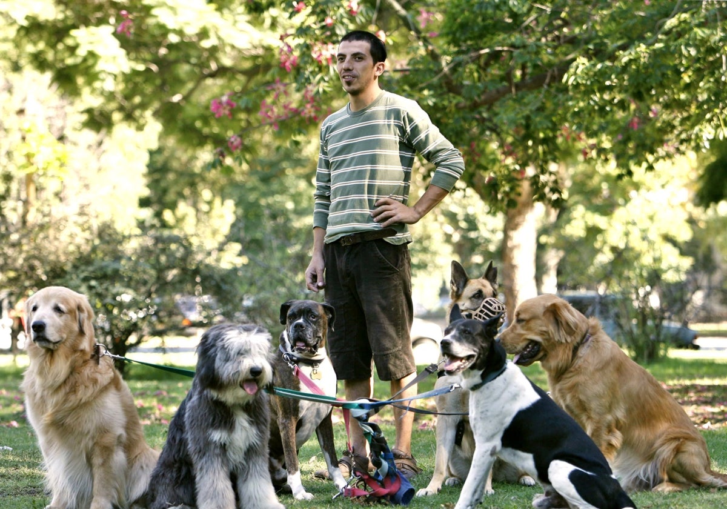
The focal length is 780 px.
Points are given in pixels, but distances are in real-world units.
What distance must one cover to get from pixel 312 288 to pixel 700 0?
608 cm

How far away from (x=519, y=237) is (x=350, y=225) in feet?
36.4

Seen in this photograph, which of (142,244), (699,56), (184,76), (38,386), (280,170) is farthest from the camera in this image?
(280,170)

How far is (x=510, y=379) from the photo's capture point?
454 centimetres

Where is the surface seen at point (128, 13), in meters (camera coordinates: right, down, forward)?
(-4.28, -4.40, 14.23)

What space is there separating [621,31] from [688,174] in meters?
23.9

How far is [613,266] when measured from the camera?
1645cm

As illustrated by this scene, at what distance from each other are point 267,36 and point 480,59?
5.27 m

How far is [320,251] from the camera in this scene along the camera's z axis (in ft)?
19.4

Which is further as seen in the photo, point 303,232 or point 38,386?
point 303,232

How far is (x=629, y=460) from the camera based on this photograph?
5.27m

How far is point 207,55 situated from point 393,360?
38.6 feet

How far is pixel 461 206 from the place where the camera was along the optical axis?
34.6m

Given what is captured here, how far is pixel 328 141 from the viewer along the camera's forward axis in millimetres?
5812

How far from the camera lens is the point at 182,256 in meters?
13.1

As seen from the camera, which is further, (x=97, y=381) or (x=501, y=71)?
(x=501, y=71)

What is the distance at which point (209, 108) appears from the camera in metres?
16.1

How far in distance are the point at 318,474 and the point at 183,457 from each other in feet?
5.56

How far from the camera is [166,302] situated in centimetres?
1295

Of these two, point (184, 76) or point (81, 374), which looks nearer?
point (81, 374)

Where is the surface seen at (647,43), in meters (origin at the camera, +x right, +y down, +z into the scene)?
(3.18, -2.36, 8.73)

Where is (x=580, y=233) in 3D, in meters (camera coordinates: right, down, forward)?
(8.37, -0.81, 30.06)

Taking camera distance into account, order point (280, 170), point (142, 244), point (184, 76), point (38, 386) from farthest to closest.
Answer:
1. point (280, 170)
2. point (184, 76)
3. point (142, 244)
4. point (38, 386)
